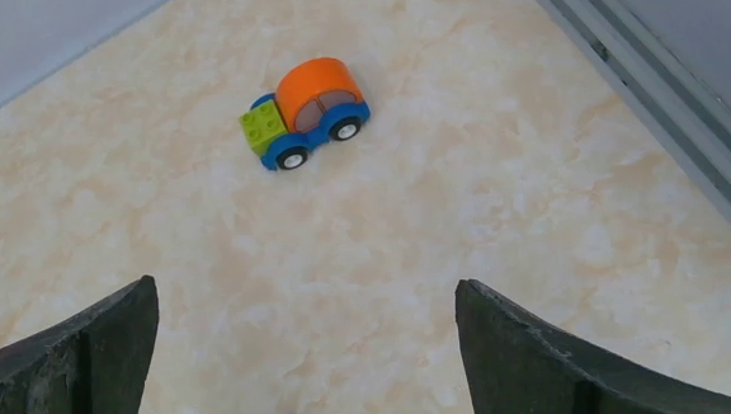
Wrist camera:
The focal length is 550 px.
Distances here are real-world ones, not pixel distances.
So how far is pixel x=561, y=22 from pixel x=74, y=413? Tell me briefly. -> Just about 44.0 centimeters.
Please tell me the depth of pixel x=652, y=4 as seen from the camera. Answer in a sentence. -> I'd estimate 42.0 centimeters.
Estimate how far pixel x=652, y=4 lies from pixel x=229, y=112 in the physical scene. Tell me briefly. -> Roughly 34.5 centimeters.
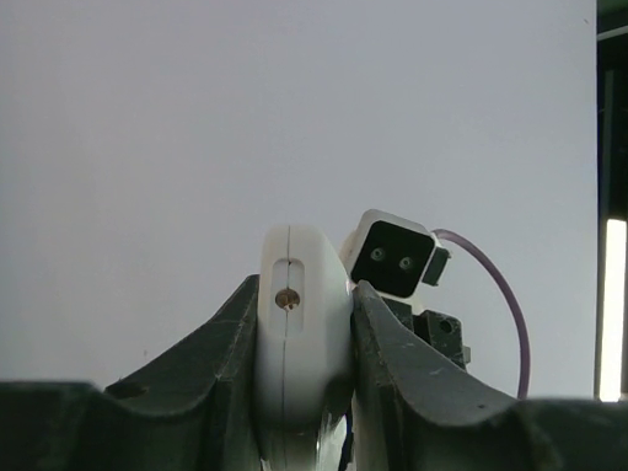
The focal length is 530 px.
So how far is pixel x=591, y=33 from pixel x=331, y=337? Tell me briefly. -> Just about 92.1 centimeters.
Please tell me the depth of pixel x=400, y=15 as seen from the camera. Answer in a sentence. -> I'd estimate 76.6 centimeters.
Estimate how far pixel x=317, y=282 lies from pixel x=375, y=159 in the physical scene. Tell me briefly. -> Roughly 69.1 centimeters.
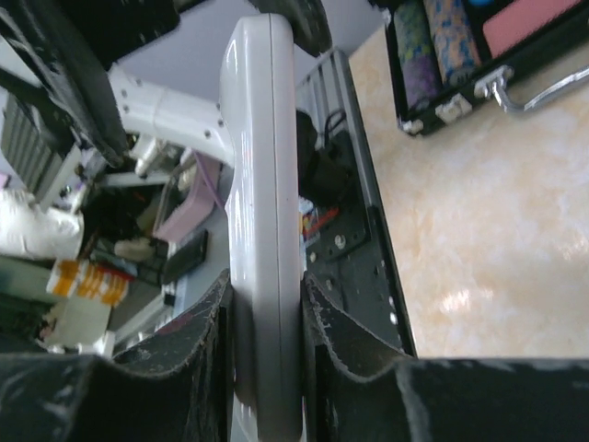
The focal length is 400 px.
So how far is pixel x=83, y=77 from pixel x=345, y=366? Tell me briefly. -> Just about 10.4 centimeters.
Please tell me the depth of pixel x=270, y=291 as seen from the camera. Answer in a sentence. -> I'd estimate 10.9 centimeters.
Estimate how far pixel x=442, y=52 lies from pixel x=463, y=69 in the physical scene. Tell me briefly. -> Roughly 3.9 centimeters.
